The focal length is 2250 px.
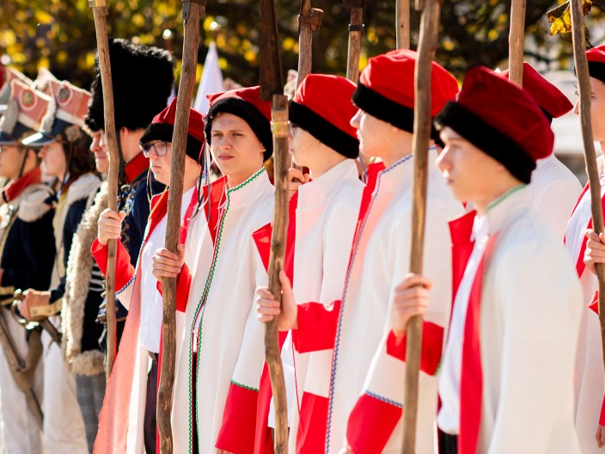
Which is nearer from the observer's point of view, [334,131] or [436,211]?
[436,211]

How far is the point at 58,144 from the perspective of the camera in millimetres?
12233

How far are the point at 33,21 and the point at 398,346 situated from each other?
1591 centimetres

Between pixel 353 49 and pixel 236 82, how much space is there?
10836 mm

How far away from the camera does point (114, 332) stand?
381 inches

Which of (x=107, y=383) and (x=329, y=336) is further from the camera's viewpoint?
(x=107, y=383)

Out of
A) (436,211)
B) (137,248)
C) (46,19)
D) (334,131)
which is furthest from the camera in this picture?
(46,19)

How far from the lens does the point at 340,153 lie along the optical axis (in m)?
7.60

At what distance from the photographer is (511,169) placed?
5.59 meters

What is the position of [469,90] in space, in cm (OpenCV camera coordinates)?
(42, -35, 572)

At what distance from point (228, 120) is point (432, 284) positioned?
2.55 meters

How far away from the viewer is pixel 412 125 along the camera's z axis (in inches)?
261

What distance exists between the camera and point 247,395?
7.91 metres

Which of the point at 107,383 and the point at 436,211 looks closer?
the point at 436,211

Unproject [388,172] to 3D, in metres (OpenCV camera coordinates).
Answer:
(0.25, -0.16, 6.62)

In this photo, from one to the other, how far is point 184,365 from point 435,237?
2.70m

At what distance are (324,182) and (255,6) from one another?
41.4ft

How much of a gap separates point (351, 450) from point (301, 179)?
309 centimetres

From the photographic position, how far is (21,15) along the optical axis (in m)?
22.3

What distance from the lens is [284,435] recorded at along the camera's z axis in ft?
21.8

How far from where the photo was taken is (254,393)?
7.91 m

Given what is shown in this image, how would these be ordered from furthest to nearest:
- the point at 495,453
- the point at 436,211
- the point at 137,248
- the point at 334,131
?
the point at 137,248
the point at 334,131
the point at 436,211
the point at 495,453

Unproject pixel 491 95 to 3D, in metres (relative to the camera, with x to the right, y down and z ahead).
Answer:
(0.47, -0.33, 5.63)
